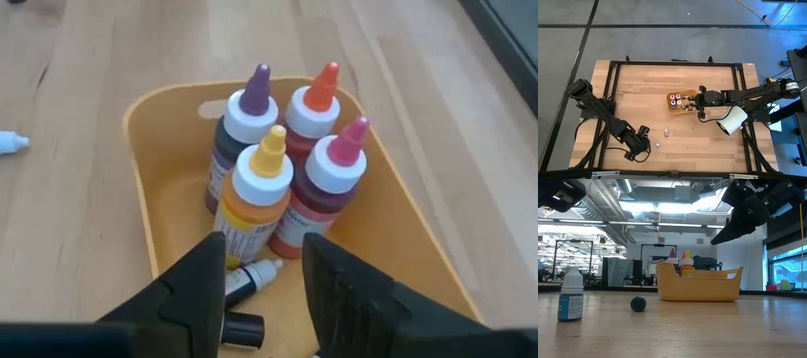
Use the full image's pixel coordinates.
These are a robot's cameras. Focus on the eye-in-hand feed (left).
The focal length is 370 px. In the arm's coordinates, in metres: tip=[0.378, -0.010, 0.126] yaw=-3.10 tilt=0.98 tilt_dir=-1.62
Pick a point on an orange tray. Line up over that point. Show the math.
Orange tray: at (134, 114)
Where the gripper would land: (218, 352)
Offset right in the image ~ -0.057 m
Offset up in the image ~ 0.103 m
Image right, in the arm's axes = (cos(yaw), sin(yaw)) = (cos(-3.10), sin(-3.10)) = (-0.999, -0.042)
Image up, in the arm's axes = (-sin(yaw), cos(yaw)) = (0.042, -0.999)
Move = offset right * image right + offset up * image up = -0.057 * (-0.999, -0.042) + 0.103 * (0.042, -0.999) = (0.061, -0.101) m
Target = tip + move = (0.378, -0.010) + (0.061, -0.101) = (0.439, -0.111) m
Length of the move = sqrt(0.061**2 + (-0.101)**2) = 0.118 m
Lined up before moving (within 0.02 m)? 0.118 >= 0.02, so no
